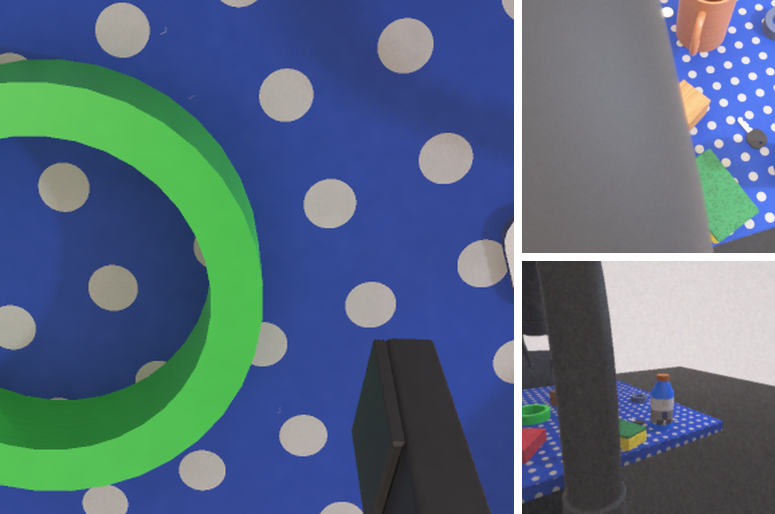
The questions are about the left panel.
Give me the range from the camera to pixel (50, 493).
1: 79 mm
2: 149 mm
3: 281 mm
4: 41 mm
3
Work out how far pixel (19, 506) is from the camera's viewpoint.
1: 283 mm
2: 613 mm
1
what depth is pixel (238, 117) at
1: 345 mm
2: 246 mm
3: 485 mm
2
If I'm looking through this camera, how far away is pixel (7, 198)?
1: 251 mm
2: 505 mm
1
